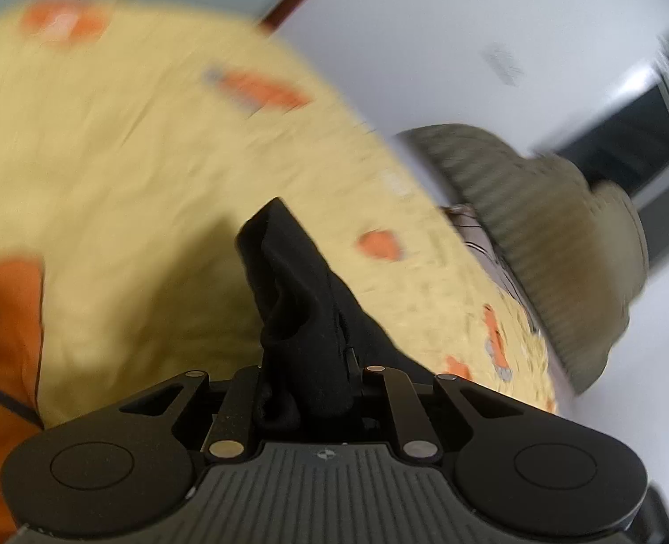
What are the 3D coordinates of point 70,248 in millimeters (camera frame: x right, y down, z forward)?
(-129, -13, 125)

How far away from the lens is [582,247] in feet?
4.169

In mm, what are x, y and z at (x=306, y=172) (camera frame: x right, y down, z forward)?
(-30, -106, 343)

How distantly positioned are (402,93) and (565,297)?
1.297 metres

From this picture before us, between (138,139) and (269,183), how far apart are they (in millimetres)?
122

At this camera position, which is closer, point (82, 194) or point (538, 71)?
point (82, 194)

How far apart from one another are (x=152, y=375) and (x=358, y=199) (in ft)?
1.081

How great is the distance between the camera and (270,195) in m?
0.274

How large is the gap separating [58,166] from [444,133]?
1.307 m

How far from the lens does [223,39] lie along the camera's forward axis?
37.5 cm

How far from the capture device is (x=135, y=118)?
0.192m

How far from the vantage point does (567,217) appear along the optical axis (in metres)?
1.220

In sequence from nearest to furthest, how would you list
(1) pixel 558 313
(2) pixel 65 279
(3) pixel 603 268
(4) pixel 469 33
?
1. (2) pixel 65 279
2. (4) pixel 469 33
3. (3) pixel 603 268
4. (1) pixel 558 313

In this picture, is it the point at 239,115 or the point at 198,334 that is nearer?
the point at 198,334

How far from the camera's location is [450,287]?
503 millimetres

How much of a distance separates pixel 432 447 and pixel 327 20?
1.443m

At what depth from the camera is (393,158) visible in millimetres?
672

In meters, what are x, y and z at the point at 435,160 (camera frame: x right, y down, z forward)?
(0.411, -0.452, 1.255)

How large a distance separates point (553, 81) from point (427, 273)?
1.227 meters

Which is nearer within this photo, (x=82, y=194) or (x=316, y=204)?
(x=82, y=194)

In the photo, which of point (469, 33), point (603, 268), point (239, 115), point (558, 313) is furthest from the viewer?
point (558, 313)

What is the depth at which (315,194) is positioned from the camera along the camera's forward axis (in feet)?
1.095

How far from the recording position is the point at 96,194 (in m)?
0.148
